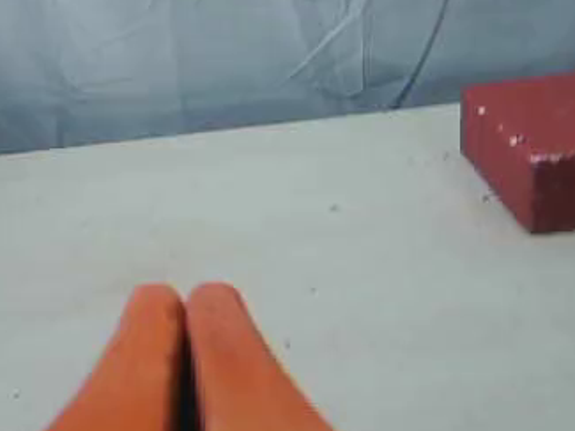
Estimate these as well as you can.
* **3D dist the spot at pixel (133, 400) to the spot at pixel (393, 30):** 0.68 meters
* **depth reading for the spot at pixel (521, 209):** 0.55 meters
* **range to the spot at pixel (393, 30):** 0.74 meters
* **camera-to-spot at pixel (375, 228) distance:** 0.56 meters
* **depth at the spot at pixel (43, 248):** 0.55 meters
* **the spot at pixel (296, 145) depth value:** 0.67 meters
